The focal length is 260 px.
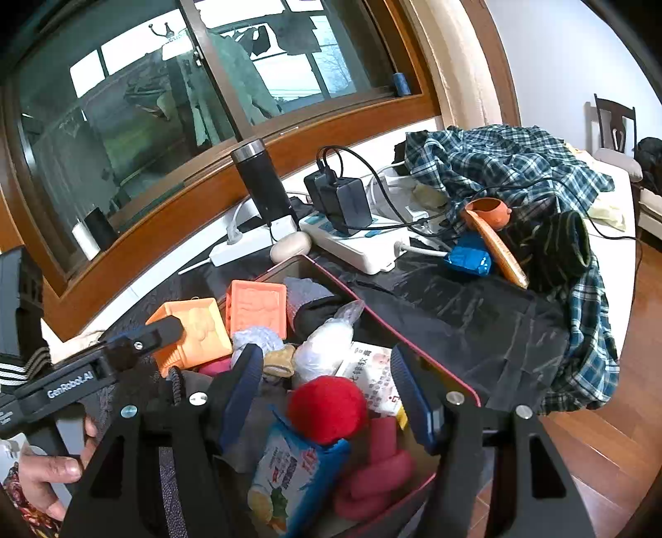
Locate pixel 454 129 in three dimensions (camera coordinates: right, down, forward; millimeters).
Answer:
(346, -408, 526)

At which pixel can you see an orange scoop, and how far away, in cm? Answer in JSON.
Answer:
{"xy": [492, 231], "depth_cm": 22.4}

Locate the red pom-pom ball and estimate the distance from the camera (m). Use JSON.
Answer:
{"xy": [326, 407], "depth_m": 0.118}

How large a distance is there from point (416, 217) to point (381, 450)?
0.371 metres

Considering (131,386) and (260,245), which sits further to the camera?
(260,245)

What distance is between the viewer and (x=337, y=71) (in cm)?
71.5

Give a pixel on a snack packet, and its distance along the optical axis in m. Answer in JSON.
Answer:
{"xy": [289, 475], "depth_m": 0.109}

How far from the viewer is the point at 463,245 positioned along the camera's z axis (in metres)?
0.259

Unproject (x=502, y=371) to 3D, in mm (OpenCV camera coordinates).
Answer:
(137, 69, 154)

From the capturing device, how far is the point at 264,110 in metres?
0.652

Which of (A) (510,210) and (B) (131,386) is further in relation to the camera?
(B) (131,386)

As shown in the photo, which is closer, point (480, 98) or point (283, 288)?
point (283, 288)

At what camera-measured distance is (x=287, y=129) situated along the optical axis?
67.6 cm

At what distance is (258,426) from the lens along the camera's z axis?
143mm

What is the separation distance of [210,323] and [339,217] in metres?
0.196

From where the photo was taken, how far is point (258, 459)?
5.08 inches

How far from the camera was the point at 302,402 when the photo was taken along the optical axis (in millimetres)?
125

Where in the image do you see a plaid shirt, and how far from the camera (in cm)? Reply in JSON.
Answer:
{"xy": [509, 165], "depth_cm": 28.3}

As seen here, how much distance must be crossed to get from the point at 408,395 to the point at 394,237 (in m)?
0.236

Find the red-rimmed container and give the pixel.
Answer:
(413, 343)

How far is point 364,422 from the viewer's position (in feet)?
0.384

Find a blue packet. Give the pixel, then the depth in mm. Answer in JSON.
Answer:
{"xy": [467, 258], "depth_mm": 234}

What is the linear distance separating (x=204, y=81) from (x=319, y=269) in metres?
0.833
